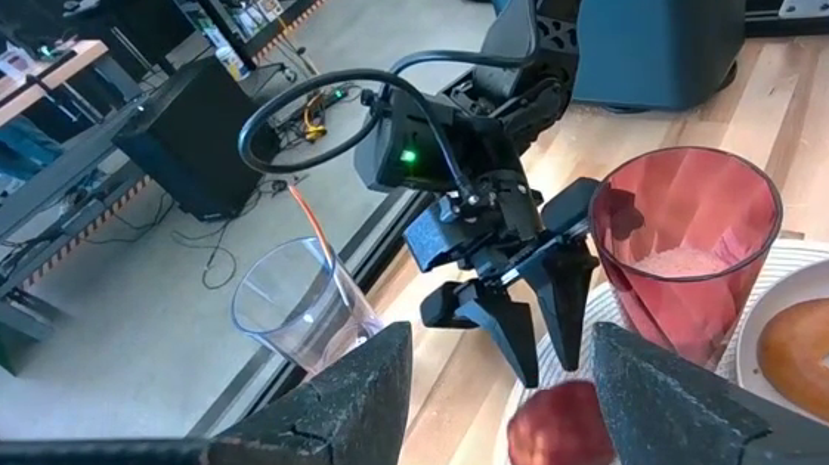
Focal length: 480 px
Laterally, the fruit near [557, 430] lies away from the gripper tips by 48 millimetres right.
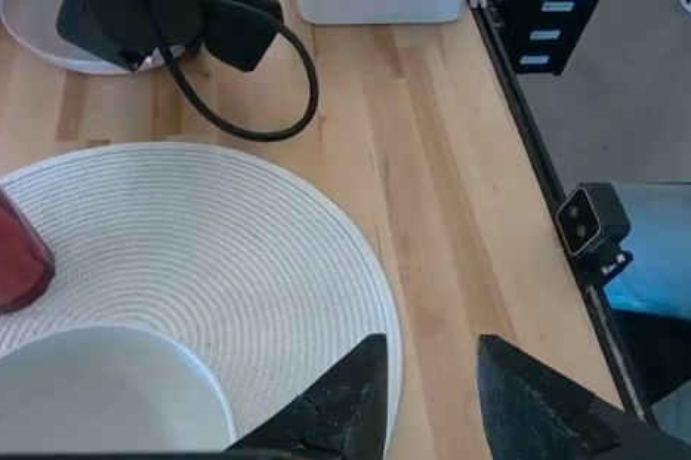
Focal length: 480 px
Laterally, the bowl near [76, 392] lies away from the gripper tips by 209 millimetres left.
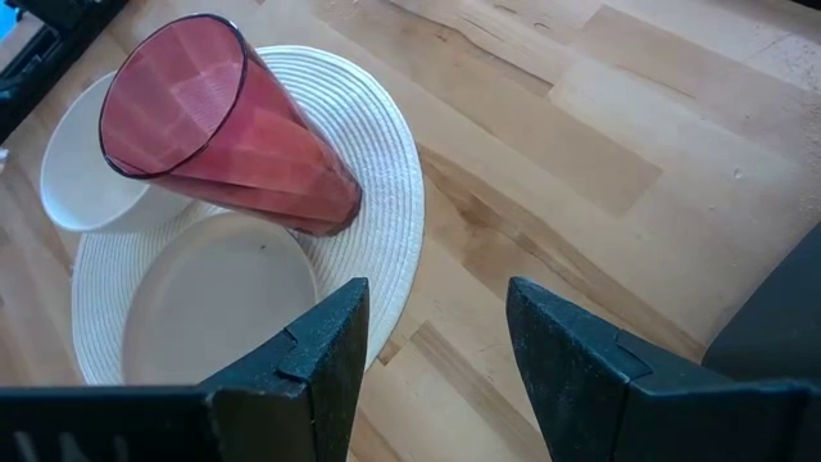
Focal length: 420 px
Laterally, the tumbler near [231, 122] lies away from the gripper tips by 90 millimetres left.
